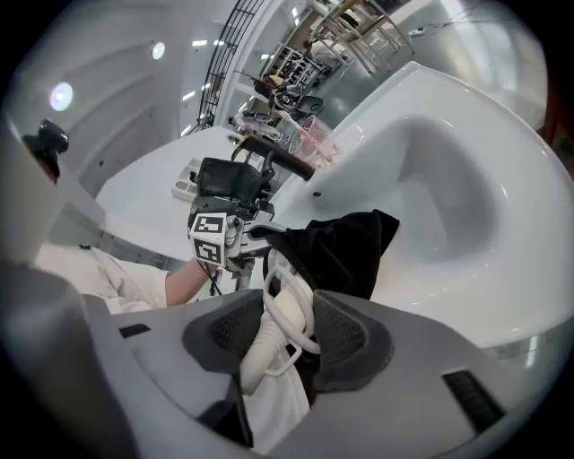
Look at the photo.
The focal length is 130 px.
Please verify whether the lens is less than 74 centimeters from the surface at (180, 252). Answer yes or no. no
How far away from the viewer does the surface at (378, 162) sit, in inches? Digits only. 8.6
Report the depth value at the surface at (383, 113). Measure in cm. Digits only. 17.2
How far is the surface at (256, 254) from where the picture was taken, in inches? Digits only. 9.9
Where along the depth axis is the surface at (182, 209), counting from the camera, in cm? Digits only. 211.4
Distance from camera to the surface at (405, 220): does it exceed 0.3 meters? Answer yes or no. no
